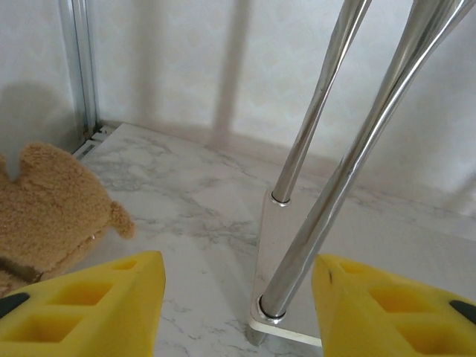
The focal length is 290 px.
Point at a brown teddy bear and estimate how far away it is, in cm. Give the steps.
Location: (58, 211)
Opposite edges: (24, 148), (70, 267)
Size in the image = √((70 - 24)² + (267 - 148)²) = 128 px
Real size ≈ 13.0 cm
Depth = focal length · real size / size in the image = 290 · 13.0 / 128 = 29.5 cm
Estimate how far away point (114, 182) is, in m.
0.452
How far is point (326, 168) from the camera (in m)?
0.569
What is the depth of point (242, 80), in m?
0.493
